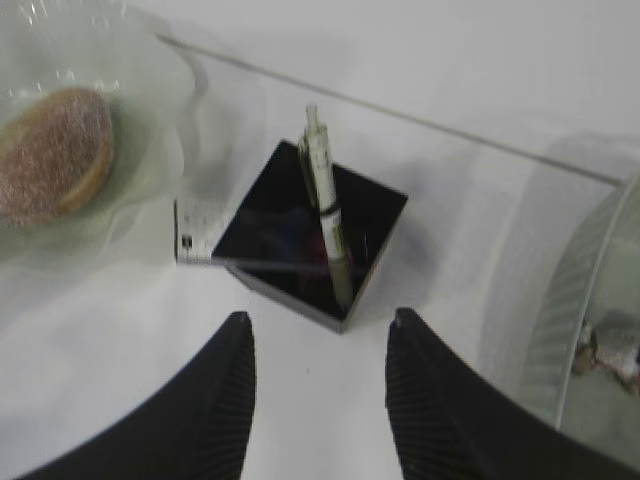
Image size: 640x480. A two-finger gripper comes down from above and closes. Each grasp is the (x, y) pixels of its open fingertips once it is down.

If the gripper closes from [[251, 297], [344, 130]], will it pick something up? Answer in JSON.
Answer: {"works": true}

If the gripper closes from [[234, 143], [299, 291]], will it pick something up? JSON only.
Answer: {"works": false, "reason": "finger_hits_object"}

